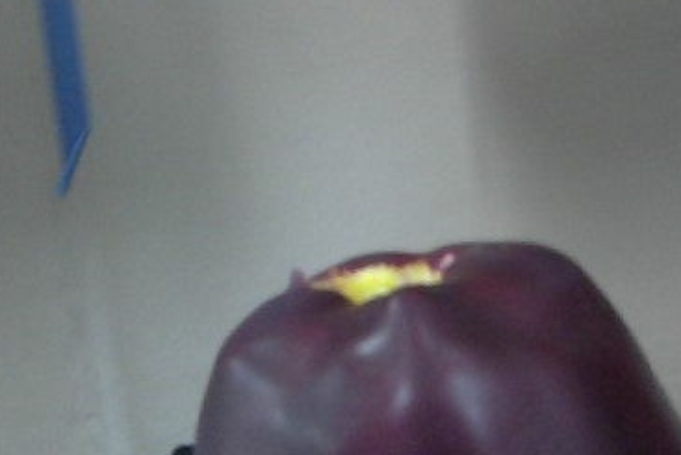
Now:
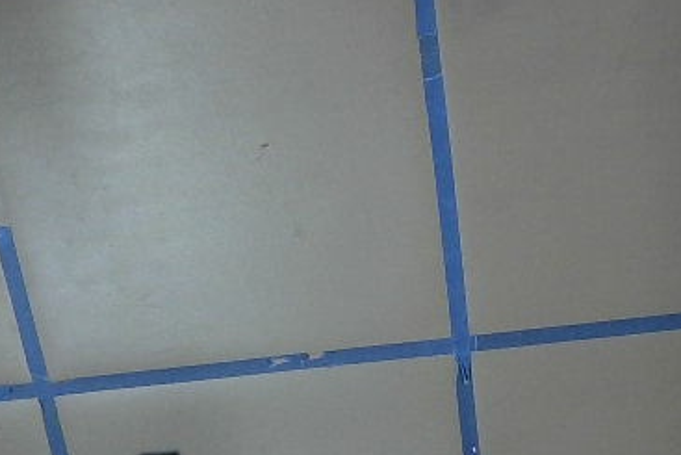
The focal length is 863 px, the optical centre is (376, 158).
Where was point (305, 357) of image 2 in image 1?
out of view
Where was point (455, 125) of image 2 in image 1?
out of view
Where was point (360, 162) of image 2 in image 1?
out of view
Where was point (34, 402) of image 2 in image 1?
out of view
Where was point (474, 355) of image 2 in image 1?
out of view
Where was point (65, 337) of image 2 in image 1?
out of view
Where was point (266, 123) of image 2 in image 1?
out of view
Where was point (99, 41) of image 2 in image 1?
out of view
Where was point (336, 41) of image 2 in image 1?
out of view
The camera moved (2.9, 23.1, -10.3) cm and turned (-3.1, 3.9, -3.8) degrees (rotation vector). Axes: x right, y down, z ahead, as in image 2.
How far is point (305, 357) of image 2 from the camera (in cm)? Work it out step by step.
Same point in image 1: out of view, so can't triangulate
Depth by eye ≈ 49.6 cm
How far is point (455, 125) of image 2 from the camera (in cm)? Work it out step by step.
Same point in image 1: out of view, so can't triangulate
Depth by eye ≈ 45.6 cm
